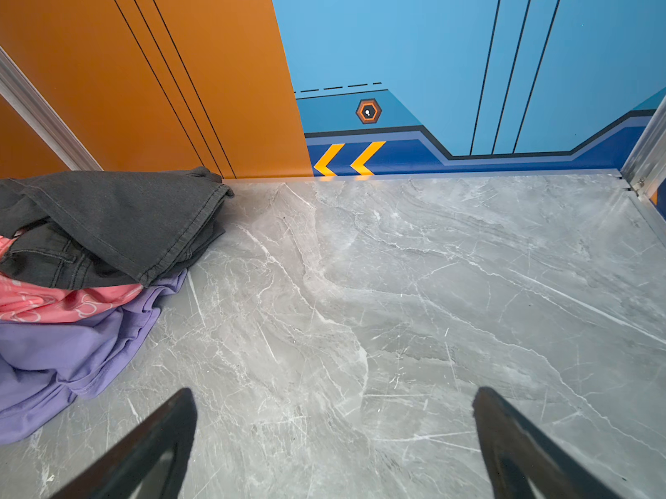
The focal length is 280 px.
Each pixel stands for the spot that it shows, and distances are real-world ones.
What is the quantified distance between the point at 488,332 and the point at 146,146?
0.796 m

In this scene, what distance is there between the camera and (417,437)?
0.283 metres

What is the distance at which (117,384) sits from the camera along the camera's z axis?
0.377 metres

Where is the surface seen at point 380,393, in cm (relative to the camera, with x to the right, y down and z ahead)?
(5.3, 14.9, 31.3)

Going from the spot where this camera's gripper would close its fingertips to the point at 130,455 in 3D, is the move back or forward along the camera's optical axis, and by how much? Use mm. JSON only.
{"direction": "back", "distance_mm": 28}

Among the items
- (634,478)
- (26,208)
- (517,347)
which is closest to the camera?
(634,478)

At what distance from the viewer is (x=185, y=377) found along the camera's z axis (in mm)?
367

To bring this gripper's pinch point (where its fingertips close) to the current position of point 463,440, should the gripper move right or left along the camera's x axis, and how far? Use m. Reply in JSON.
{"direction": "right", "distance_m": 0.126}

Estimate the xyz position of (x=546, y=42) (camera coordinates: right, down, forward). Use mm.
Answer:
(308, -280, 392)

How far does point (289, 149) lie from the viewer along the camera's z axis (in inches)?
23.74

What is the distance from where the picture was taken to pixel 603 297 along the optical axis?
335mm

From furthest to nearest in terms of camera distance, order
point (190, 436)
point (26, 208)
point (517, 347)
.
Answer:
point (26, 208) → point (517, 347) → point (190, 436)

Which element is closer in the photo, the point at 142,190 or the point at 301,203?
the point at 142,190

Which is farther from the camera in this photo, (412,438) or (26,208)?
(26,208)

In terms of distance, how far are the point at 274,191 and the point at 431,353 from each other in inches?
16.72

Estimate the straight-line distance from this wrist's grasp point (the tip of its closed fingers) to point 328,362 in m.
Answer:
0.263

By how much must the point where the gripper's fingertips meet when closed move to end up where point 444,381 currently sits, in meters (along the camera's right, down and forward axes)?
(0.123, 0.087, 0.214)

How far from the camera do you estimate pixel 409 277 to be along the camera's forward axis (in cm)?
40.2

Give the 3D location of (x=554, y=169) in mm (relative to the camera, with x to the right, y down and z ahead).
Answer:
(414, -141, 515)

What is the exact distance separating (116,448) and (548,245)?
486mm

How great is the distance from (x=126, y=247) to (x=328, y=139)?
0.390 metres

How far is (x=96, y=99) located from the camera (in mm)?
608

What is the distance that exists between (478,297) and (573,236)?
0.174 metres

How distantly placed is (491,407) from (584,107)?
0.564 meters

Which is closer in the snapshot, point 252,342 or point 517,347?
point 517,347

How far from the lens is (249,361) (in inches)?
14.34

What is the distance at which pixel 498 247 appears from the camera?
40.6 cm
